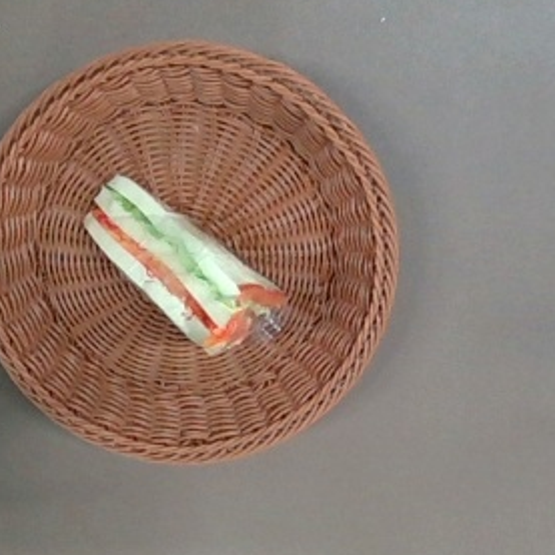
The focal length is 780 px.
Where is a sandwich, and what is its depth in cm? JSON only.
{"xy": [177, 265], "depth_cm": 49.1}
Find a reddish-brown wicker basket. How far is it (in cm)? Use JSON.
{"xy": [333, 357], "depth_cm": 56.3}
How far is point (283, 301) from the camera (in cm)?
56.7
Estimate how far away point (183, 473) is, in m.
0.639
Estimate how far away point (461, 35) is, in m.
0.536
